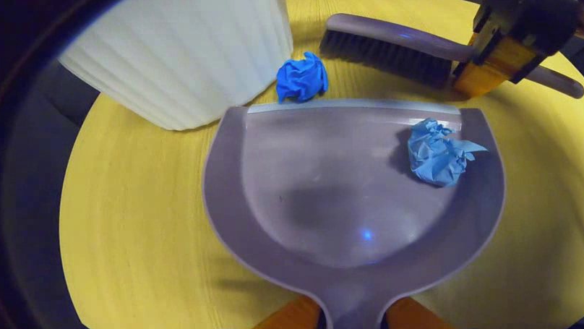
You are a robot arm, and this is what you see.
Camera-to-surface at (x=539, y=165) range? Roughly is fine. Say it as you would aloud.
Twelve centimetres.

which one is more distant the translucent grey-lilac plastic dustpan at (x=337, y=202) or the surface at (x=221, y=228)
The translucent grey-lilac plastic dustpan at (x=337, y=202).

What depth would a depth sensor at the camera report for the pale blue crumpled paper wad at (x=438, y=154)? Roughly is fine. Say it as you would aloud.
Fourteen centimetres.

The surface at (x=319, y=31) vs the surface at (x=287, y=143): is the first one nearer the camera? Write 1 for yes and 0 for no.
0

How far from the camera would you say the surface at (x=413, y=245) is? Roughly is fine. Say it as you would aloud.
Twelve centimetres.

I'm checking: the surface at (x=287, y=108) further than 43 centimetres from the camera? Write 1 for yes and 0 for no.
0

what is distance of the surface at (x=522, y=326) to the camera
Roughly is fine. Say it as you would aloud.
Seven centimetres.

